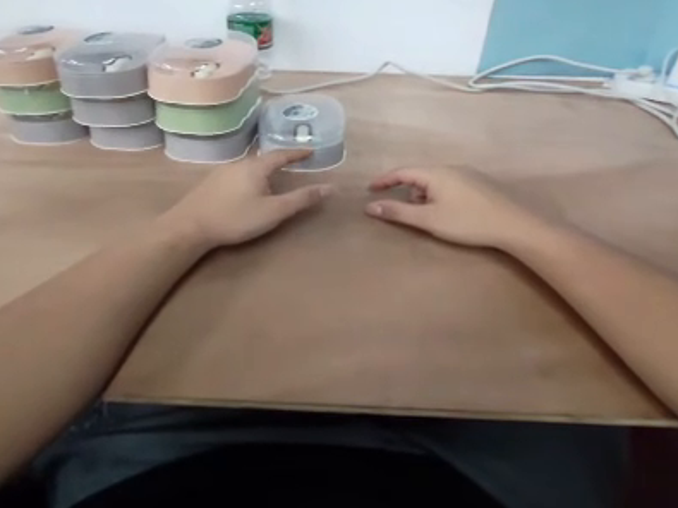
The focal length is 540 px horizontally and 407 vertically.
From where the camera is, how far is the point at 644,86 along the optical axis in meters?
0.712

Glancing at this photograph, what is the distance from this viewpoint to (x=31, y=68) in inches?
19.24

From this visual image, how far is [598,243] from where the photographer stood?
0.387 meters

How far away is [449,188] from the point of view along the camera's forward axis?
0.433m

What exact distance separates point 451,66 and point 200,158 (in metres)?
0.429

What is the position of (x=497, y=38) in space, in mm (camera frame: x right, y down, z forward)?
(231, -393, 705)

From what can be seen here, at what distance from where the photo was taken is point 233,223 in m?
0.401

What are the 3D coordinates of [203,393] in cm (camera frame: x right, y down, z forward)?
(-8.1, 10.2, 37.2)

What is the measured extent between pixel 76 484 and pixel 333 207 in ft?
1.028

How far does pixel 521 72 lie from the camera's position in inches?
29.41

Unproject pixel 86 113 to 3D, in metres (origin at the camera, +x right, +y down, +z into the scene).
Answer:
(-0.259, -0.182, 0.518)

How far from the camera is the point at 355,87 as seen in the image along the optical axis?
27.43 inches

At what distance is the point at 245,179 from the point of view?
1.361ft

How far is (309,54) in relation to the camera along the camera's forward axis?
71.5 centimetres

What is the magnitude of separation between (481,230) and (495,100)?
1.230 feet
